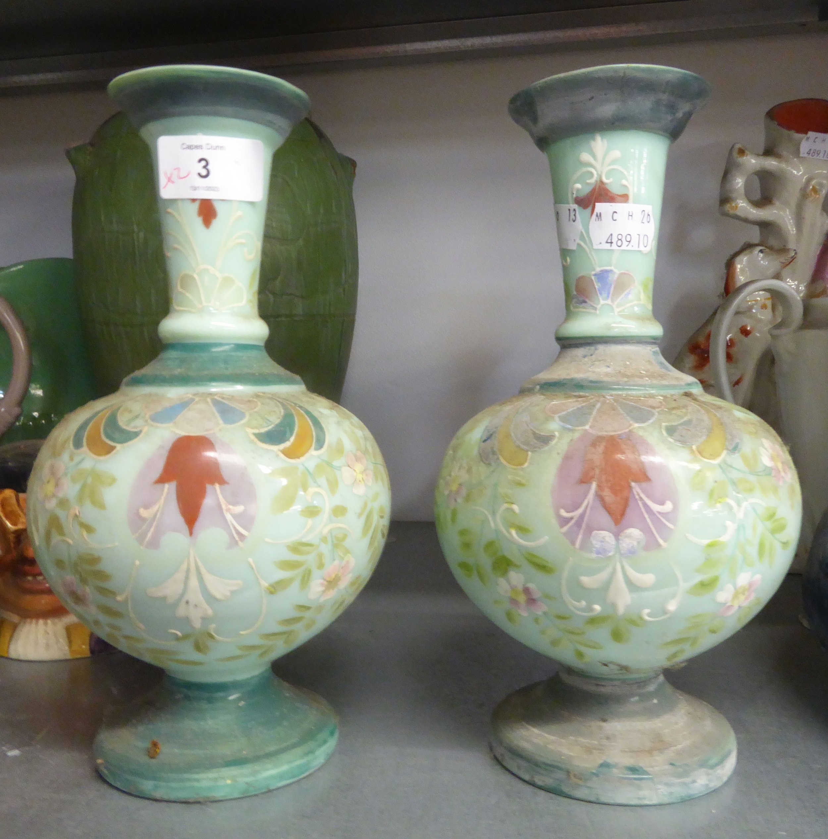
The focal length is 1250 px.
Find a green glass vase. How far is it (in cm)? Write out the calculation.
Location: (209, 473)
Opposite edges: (209, 71), (209, 795)
Size in pixels = 795 - 71 = 724 px
Real size ≈ 30.0 cm
Depth = focal length * real size / size in pixels = 1250 * 30.0 / 724 = 51.8 cm
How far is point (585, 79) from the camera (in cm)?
52.0
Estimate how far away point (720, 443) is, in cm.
50.9
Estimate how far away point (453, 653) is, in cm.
65.7
